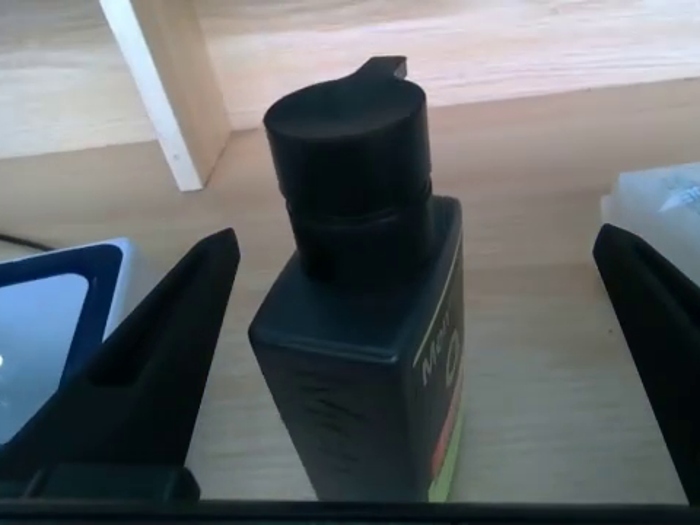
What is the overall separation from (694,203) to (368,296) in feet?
0.482

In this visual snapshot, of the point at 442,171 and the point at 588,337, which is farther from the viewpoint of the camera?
the point at 442,171

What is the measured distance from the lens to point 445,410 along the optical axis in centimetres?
12.5

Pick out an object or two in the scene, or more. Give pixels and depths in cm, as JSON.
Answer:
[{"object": "upright black pump bottle", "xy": [366, 336], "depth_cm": 9.2}]

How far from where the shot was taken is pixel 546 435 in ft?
0.571

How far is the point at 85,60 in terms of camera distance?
37.6 centimetres

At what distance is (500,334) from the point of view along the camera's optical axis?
211mm

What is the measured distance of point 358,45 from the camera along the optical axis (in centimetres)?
35.9

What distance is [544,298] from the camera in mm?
221

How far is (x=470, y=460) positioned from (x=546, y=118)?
26.9 centimetres

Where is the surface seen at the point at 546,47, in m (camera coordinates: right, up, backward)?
(0.149, 0.164, -0.349)

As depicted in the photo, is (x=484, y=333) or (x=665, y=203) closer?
(x=665, y=203)

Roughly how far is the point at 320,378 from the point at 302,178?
0.040m

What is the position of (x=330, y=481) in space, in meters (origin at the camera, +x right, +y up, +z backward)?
(-0.005, -0.058, -0.126)

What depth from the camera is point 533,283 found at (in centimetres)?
22.9

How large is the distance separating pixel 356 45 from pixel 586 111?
7.11 inches

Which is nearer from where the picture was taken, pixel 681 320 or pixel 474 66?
pixel 681 320

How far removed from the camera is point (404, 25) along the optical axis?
34.5 centimetres
